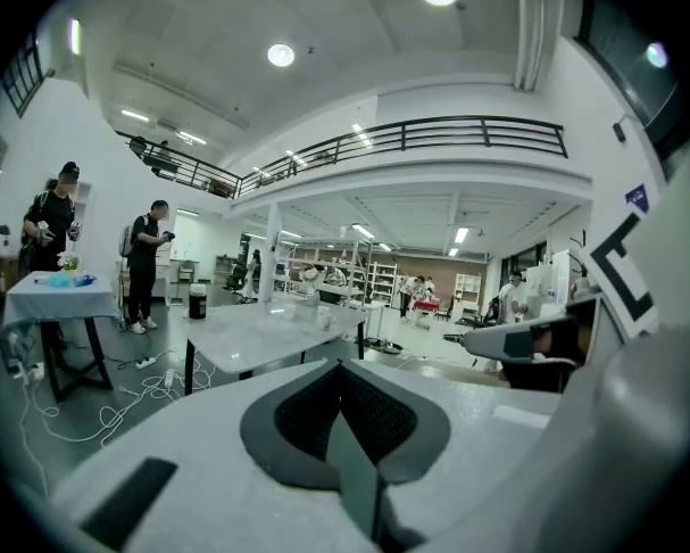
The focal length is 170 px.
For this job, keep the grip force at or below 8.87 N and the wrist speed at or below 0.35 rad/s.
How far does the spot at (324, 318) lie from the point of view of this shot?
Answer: 0.83 metres
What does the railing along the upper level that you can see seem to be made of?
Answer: The railing seems to be made of dark-painted metal.
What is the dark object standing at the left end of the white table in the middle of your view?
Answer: A dark, jar-like container
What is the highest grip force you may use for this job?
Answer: The highest grip force I may use is 8.87 N.
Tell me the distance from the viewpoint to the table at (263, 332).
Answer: 0.68 metres
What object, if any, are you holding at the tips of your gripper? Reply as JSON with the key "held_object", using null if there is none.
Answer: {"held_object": null}
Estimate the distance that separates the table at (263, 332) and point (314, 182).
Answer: 3.05 metres
